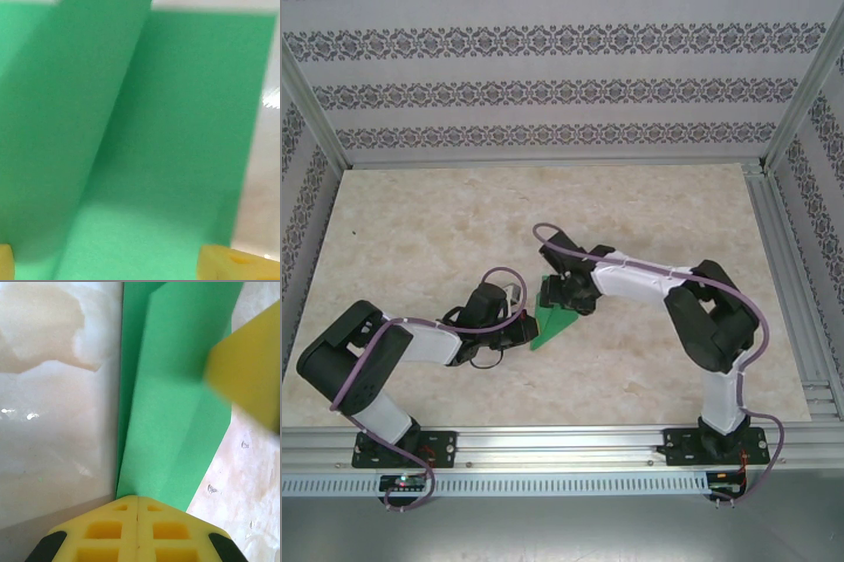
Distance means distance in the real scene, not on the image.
The distance separating the spot at column 120, row 204 and the spot at column 173, row 239 is roughly 2.3 cm.
Looking through the camera, the spot at column 253, row 23 is about 9.2 cm away.
The distance between the lens and the spot at column 88, row 108 is 9.2 cm.
The spot at column 9, row 190 is at a depth of 9.3 cm.
The camera's distance to the spot at column 173, row 239 is greater than its distance to the spot at column 64, row 59 by 2.3 cm.
